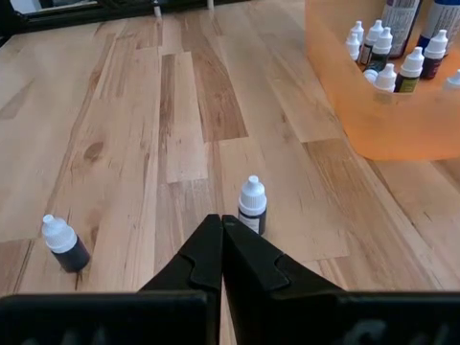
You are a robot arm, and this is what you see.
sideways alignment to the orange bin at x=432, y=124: right: 17.0 cm
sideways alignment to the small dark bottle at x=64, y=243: left: 8.9 cm
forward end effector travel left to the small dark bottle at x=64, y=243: 7.0 cm
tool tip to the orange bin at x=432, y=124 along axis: 13.3 cm
